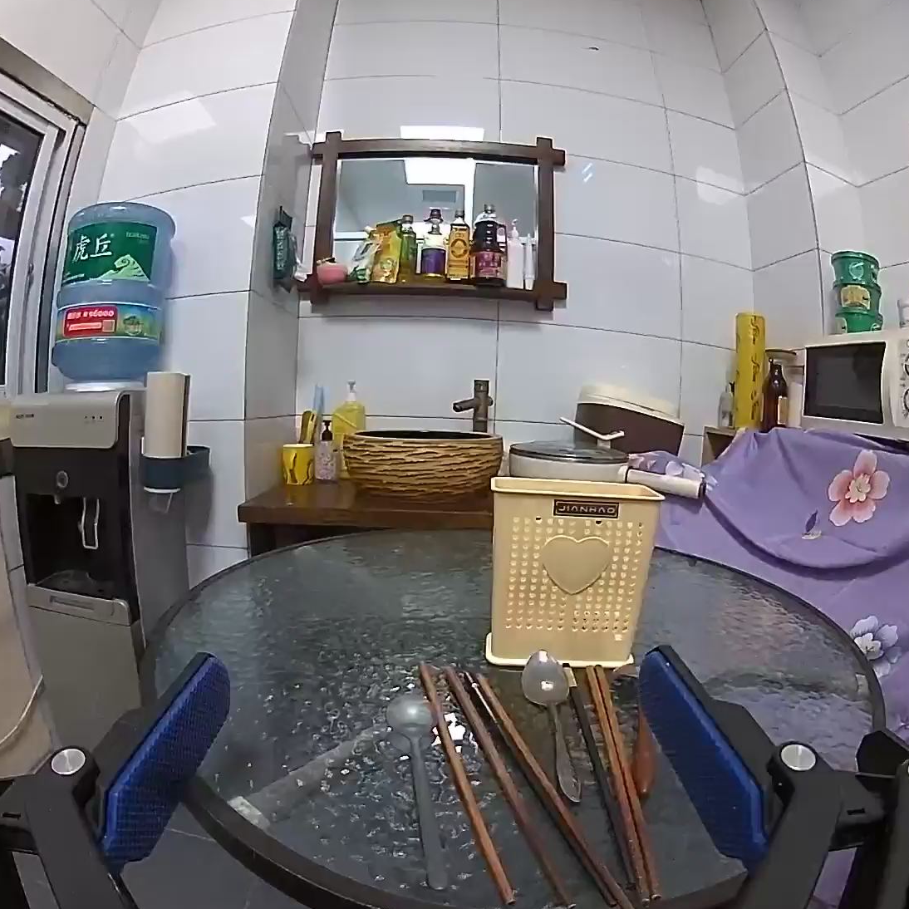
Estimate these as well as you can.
Between the woven basin at (396, 463) and the metal spoon at (410, 718), which is at greater depth?
1. the metal spoon 2. the woven basin
Answer: 2
The cream perforated utensil holder at (572, 545) and the microwave at (862, 384): which of them is farther from the lens?
1. the microwave 2. the cream perforated utensil holder
Answer: 1
Is the woven basin at (396, 463)'s width bigger than 10 inches?
1. Yes 2. No
Answer: 2
Figure out the length of the woven basin at (396, 463).
1. 26.2 inches 2. 13.8 inches
Answer: 2
